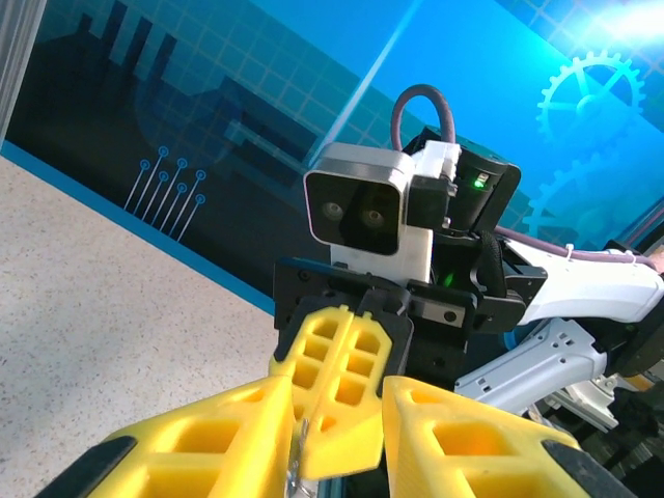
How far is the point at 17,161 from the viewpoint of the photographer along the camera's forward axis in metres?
0.672

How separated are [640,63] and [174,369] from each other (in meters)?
0.779

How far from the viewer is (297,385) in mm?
159

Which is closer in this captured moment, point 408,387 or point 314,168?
point 408,387

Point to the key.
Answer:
[295, 457]

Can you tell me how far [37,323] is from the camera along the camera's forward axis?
0.440 m

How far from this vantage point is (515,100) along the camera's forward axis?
2.028 ft

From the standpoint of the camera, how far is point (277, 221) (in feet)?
2.358

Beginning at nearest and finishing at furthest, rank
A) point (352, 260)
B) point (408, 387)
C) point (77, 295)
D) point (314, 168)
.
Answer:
point (408, 387) → point (314, 168) → point (352, 260) → point (77, 295)

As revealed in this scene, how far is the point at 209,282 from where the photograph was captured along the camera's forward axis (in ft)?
2.241

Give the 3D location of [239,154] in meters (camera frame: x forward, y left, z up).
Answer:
(0.682, 0.157, 0.159)

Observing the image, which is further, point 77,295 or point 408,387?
point 77,295

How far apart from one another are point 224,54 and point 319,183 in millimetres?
559

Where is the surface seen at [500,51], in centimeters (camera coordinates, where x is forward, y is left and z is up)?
(59.5, -25.1, 29.3)

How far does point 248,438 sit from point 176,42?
703mm

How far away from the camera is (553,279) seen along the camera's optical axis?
327 millimetres

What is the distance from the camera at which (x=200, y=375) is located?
0.511m

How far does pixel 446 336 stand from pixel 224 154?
577 mm
